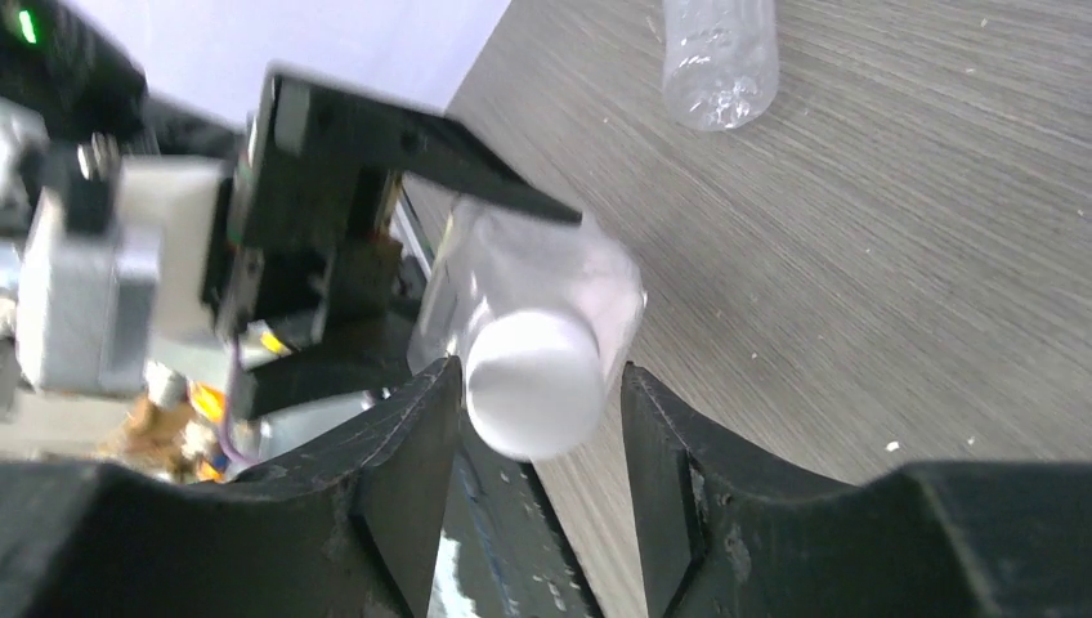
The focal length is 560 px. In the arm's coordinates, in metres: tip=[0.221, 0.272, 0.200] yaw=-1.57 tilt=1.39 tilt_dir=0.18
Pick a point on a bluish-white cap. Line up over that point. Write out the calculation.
Bluish-white cap: at (536, 383)
Where the gripper would land: (549, 377)
Offset right in the picture ≈ -0.004 m
Offset up in the picture ≈ -0.001 m
Picture right, in the arm's axes = (cos(yaw), sin(yaw)) = (cos(-1.57), sin(-1.57)) = (0.001, -1.000)
Picture up, in the arm's axes = (-sin(yaw), cos(yaw)) = (1.000, 0.001)
Move = offset right · picture right + offset up · picture up = -0.004 · (0.001, -1.000) + (-0.001) · (1.000, 0.001) = (-0.001, 0.004) m
New position = tip + move = (0.221, 0.272) + (-0.001, 0.004) = (0.220, 0.276) m
Length of the move = √((-0.001)² + 0.004²) = 0.004 m
Already lined up (within 0.02 m)? 0.004 < 0.02, so yes
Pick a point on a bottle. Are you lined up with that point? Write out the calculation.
Bottle: at (532, 305)
Where the gripper would land: (549, 377)
Offset right in the picture ≈ -0.011 m
Offset up in the picture ≈ 0.026 m
Picture right, in the arm's axes = (cos(yaw), sin(yaw)) = (cos(-1.57), sin(-1.57)) = (0.001, -1.000)
Picture up, in the arm's axes = (-sin(yaw), cos(yaw)) = (1.000, 0.001)
Move = offset right · picture right + offset up · picture up = -0.011 · (0.001, -1.000) + 0.026 · (1.000, 0.001) = (0.026, 0.011) m
New position = tip + move = (0.221, 0.272) + (0.026, 0.011) = (0.247, 0.283) m
Length of the move = √(0.026² + 0.011²) = 0.028 m
Lined up (within 0.02 m)? 0.028 ≥ 0.02, so no
